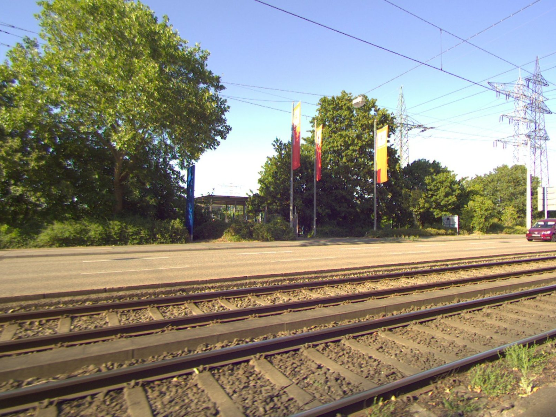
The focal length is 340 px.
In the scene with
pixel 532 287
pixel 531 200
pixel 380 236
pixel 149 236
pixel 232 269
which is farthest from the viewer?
pixel 531 200

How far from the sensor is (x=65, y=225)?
18.5 m

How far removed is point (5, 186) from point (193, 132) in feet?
40.9

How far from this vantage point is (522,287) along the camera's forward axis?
7999 millimetres

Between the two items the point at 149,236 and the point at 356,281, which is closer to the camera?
the point at 356,281

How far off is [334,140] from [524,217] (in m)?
28.1

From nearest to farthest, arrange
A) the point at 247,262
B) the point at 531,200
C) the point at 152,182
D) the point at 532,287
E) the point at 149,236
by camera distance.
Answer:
the point at 532,287 → the point at 247,262 → the point at 149,236 → the point at 152,182 → the point at 531,200

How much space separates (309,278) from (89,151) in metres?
20.8

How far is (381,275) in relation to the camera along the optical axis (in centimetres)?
923

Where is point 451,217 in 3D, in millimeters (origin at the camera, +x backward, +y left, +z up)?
(-34539, -17719, -851)

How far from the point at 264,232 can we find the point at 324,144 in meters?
13.5

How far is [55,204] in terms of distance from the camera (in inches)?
762

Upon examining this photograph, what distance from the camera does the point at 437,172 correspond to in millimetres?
39938

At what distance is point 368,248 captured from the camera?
58.8ft

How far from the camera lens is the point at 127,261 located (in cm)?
1261

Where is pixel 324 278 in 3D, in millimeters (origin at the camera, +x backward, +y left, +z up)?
(-9062, -1225, -1779)

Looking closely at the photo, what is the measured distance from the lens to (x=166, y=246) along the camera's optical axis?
1790 centimetres

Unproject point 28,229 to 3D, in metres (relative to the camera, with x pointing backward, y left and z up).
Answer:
(-18.59, 13.36, -1.08)

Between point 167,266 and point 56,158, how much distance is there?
16.1 meters

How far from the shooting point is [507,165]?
5702 centimetres

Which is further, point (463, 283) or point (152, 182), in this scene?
point (152, 182)

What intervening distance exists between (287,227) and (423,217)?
2243 cm
